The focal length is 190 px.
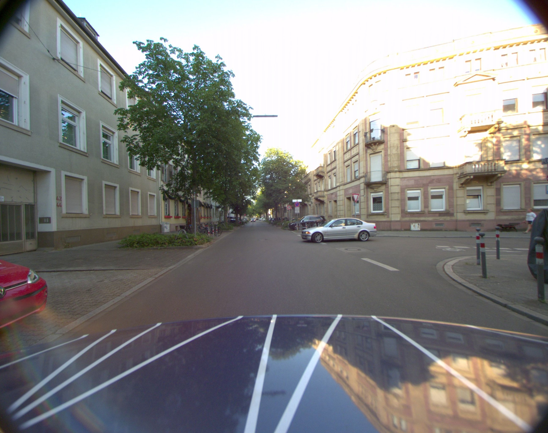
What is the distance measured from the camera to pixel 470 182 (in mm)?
14894

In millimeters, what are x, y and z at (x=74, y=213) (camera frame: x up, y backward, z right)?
(259, -10208, -10651)

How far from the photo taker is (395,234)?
15210mm

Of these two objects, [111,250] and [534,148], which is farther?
[534,148]

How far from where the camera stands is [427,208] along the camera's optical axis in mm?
15855

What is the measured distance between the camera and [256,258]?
25.1 ft

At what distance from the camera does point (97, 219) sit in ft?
37.6

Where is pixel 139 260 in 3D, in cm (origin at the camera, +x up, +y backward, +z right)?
(-171, -795, -562)

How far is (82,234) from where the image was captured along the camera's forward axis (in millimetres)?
10429

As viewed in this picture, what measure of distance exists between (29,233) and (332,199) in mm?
25835

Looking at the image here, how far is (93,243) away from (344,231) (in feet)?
47.5

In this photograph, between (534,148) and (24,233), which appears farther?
(534,148)

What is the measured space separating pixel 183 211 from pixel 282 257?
72.0 ft

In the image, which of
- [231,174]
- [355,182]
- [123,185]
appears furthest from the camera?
[355,182]

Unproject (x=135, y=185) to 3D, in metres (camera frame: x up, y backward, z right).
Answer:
(2.58, -15.20, -11.02)

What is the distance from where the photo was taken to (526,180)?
14051 millimetres

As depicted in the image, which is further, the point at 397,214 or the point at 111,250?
the point at 397,214

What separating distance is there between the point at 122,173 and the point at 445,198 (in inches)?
978

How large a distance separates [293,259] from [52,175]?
11799mm

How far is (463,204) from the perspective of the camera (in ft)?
49.3

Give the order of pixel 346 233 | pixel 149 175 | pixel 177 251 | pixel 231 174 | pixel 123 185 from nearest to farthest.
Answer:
1. pixel 177 251
2. pixel 346 233
3. pixel 231 174
4. pixel 123 185
5. pixel 149 175

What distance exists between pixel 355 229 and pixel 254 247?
5.85 m

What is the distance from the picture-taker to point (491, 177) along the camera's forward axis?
14.2 meters
